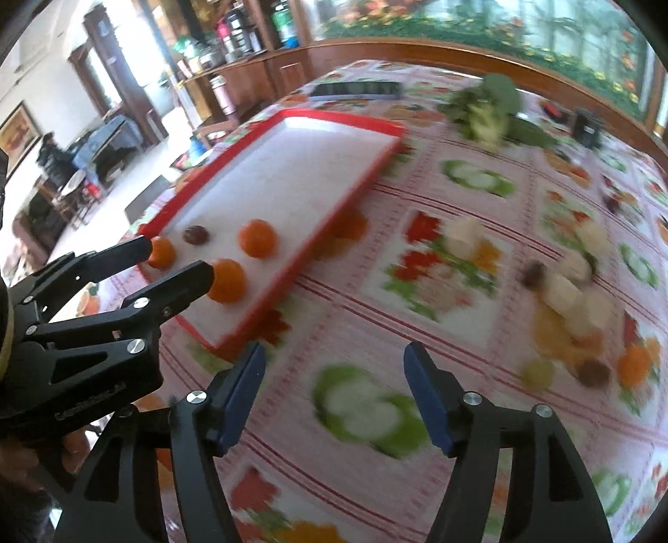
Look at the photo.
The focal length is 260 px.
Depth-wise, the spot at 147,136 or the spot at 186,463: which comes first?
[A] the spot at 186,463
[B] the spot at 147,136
[A]
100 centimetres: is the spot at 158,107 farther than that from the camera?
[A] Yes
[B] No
[A]
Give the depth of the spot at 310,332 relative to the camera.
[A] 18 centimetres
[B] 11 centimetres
[A]
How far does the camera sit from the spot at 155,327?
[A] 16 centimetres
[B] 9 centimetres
[B]
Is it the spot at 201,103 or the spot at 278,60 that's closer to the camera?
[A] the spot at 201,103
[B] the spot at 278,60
[B]
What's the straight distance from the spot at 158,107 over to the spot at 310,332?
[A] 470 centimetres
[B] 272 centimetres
[A]
